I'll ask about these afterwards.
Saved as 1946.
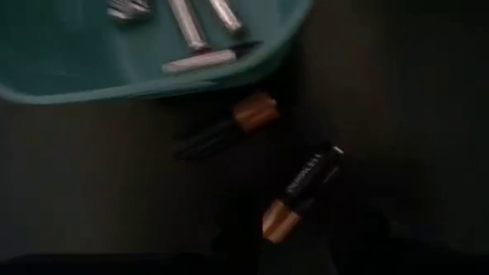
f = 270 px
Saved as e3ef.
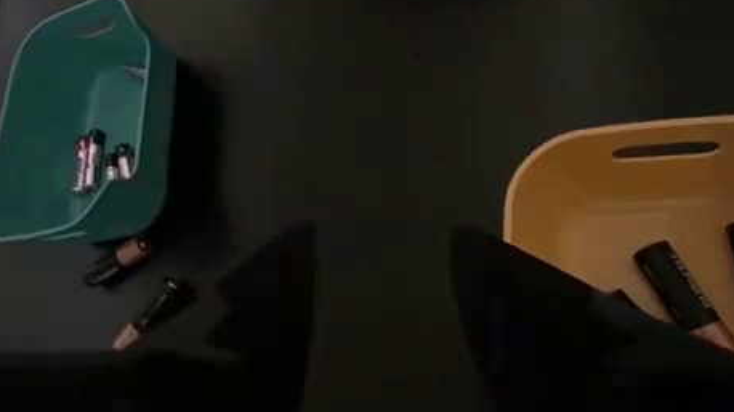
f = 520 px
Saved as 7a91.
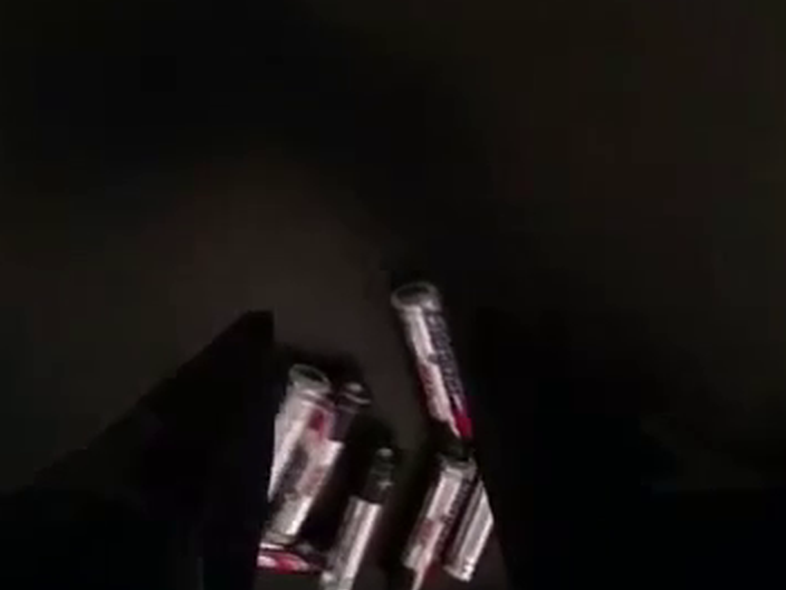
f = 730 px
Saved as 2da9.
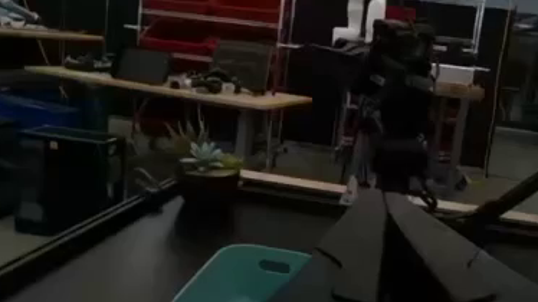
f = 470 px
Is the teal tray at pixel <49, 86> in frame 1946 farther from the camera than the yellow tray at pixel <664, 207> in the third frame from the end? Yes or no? no
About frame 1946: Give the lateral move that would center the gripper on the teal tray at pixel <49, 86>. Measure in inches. left: 3.4in
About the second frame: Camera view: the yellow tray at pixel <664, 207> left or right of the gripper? right
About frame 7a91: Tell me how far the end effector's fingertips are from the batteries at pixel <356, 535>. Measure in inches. 3.6in
